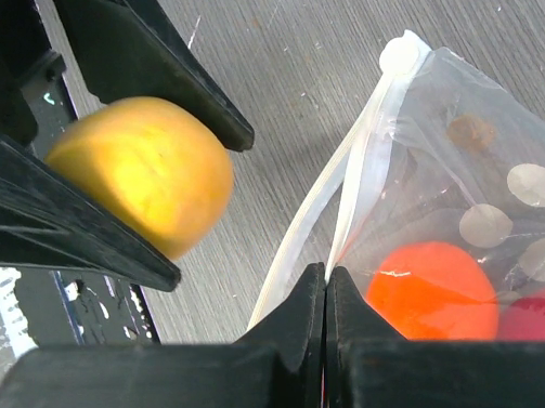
Operator: Suppose someone exchanges the positions of the yellow fruit near x=143, y=173 and the orange fruit near x=430, y=289; where would the orange fruit near x=430, y=289 sit relative to the yellow fruit near x=143, y=173 in the photo, left or right?
Robot: left
Operator: Suppose a pointer is wrongly resting on the orange fruit near x=430, y=289 instead of the yellow fruit near x=143, y=173. To fix it, should it slide left or right in the picture?
Robot: left
Operator: Compared with the orange fruit near x=430, y=289, does the yellow fruit near x=143, y=173 have more room between it and the photo's bottom edge?
Robot: yes
